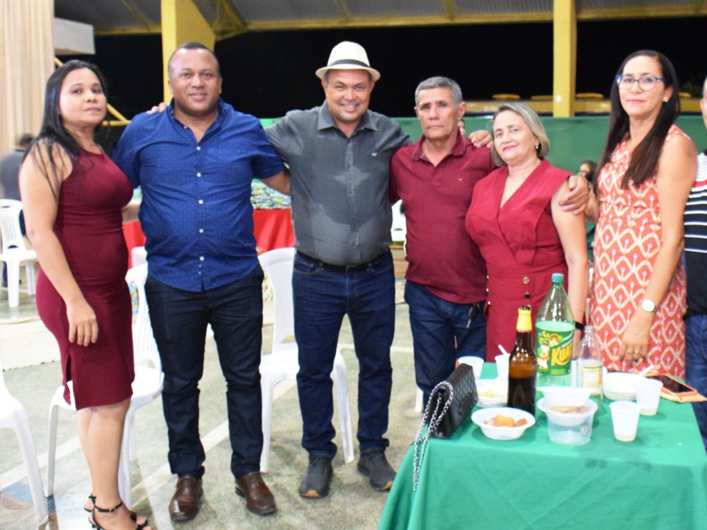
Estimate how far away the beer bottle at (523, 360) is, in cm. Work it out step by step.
Edge pixels: (525, 305), (521, 409)
Real size ≈ 27.1 cm
Apparent size = √((525 - 521)² + (409 - 305)²) = 104 px
Focal length ≈ 690 px
Distance from the camera = focal length × real size / apparent size = 690 × 27.1 / 104 = 179.8 cm
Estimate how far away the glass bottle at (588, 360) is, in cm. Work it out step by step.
Edge pixels: (591, 325), (591, 394)
Real size ≈ 18.5 cm
Apparent size = 394 - 325 = 69 px
Distance from the camera = focal length × real size / apparent size = 690 × 18.5 / 69 = 185.0 cm
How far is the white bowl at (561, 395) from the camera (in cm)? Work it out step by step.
Edge pixels: (539, 390), (590, 390)
Real size ≈ 12.5 cm
Apparent size = 590 - 539 = 51 px
Distance from the camera = focal length × real size / apparent size = 690 × 12.5 / 51 = 169.1 cm
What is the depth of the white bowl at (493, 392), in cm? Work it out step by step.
Edge pixels: (477, 392), (507, 392)
Real size ≈ 8.5 cm
Apparent size = 507 - 477 = 30 px
Distance from the camera = focal length × real size / apparent size = 690 × 8.5 / 30 = 195.5 cm
